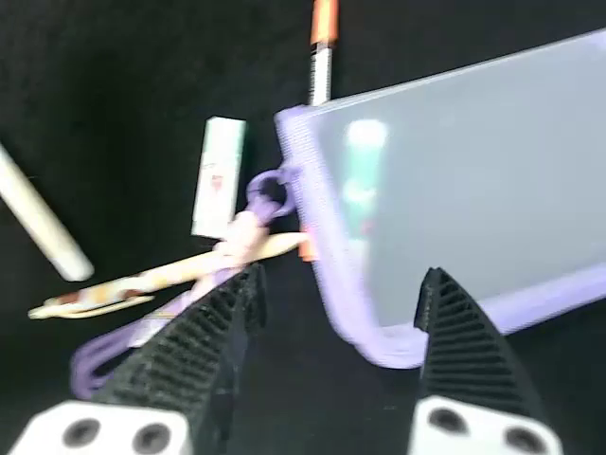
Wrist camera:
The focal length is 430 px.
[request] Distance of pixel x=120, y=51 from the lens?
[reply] 9.2 inches or so.
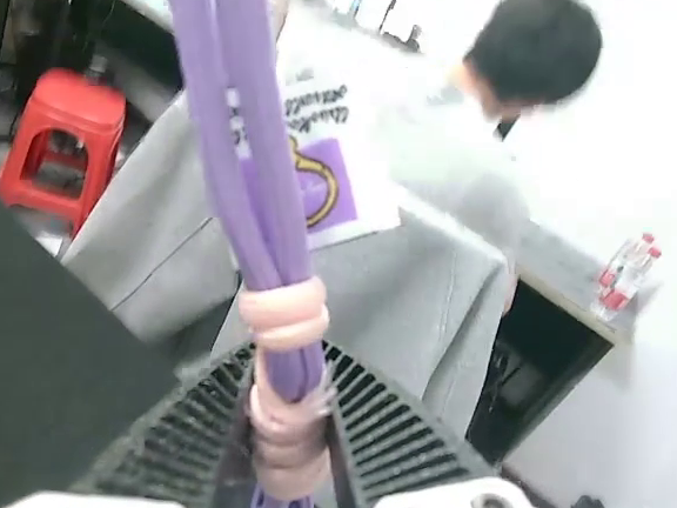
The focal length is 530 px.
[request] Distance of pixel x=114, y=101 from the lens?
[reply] 71.7 inches or so.
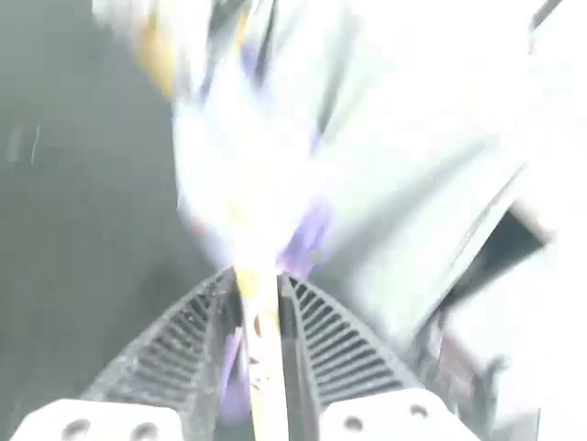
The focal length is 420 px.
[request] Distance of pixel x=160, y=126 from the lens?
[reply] 22.9 inches or so.
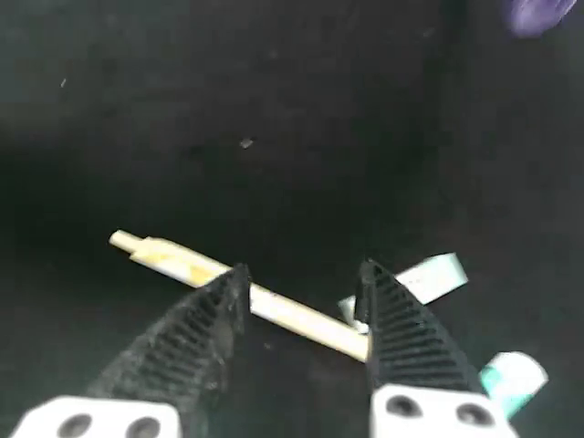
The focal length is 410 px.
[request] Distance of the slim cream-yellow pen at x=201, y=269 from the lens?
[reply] 7.4 inches or so.
